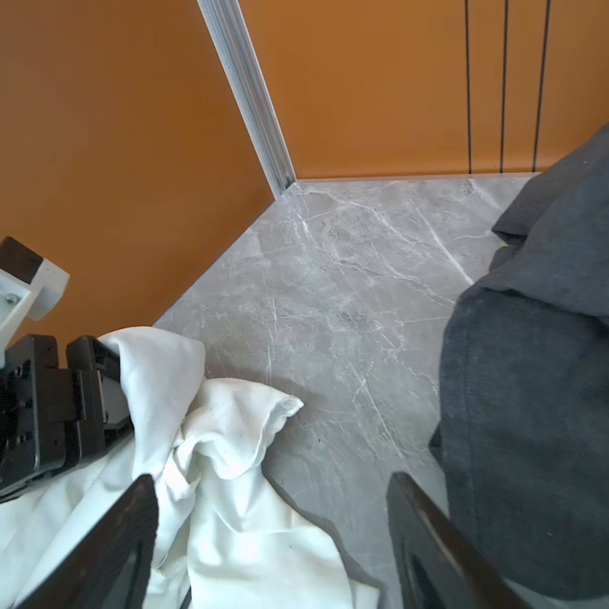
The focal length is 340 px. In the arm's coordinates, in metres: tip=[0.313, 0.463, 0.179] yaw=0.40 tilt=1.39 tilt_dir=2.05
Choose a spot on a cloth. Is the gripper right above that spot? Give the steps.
Cloth: at (596, 360)
Where the gripper would land: below the image
Gap right in the image ≈ 0.136 m
Gap up in the image ≈ 0.068 m
Image right, in the arm's axes = (cos(yaw), sin(yaw)) = (cos(0.40), sin(0.40)) = (0.921, 0.389)
Image up, in the arm's axes = (-sin(yaw), cos(yaw)) = (-0.389, 0.921)
Move = gap right × image right + gap up × image up = 0.136 × (0.921, 0.389) + 0.068 × (-0.389, 0.921) = (0.099, 0.116) m
Target = tip + move = (0.313, 0.463) + (0.099, 0.116) = (0.412, 0.579) m
Distance to move = √(0.099² + 0.116²) = 0.153 m
Lined up (within 0.02 m)? 0.153 ≥ 0.02, so no
